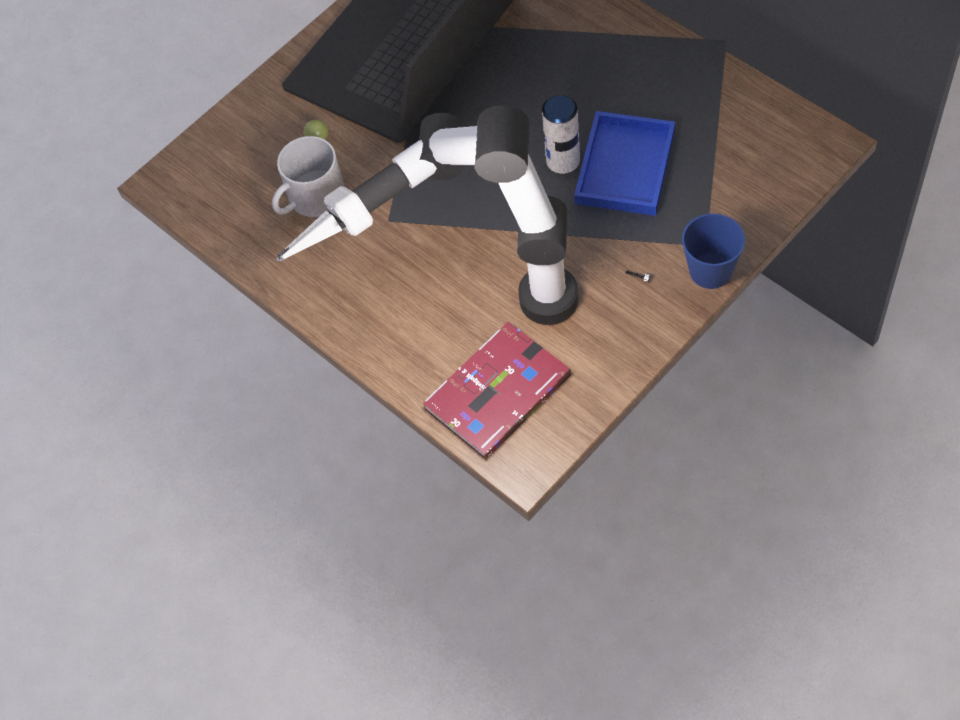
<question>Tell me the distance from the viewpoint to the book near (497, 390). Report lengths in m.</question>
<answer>2.13 m</answer>
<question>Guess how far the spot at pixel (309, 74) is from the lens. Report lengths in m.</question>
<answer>2.46 m</answer>
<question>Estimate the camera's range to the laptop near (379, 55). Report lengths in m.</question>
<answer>2.47 m</answer>
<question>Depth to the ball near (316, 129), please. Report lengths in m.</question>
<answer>2.37 m</answer>
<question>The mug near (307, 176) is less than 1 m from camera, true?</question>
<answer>no</answer>
